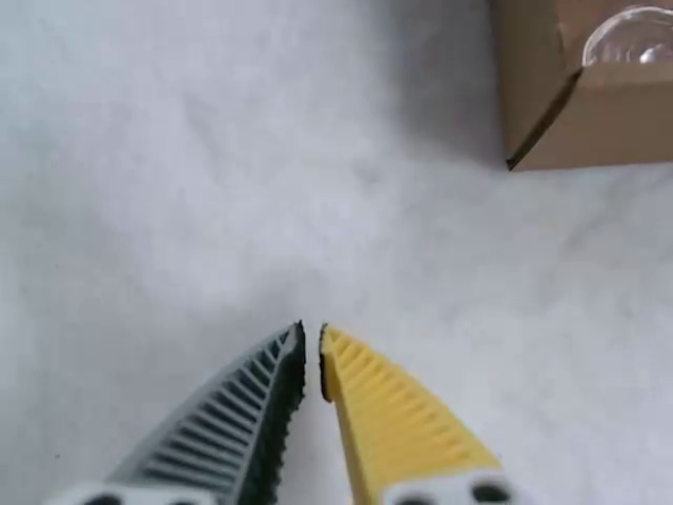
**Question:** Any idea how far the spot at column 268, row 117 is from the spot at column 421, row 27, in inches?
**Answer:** Roughly 2.8in in a straight line.

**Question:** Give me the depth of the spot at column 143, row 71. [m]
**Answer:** Somewhere near 0.205m.

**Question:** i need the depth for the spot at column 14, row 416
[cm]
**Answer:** Estimated at 18.3cm.

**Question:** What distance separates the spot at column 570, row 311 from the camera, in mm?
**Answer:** It's roughly 170mm from the lens.

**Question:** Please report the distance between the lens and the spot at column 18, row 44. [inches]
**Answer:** Roughly 8.3in.

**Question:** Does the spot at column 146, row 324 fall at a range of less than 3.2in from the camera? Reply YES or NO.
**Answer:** NO

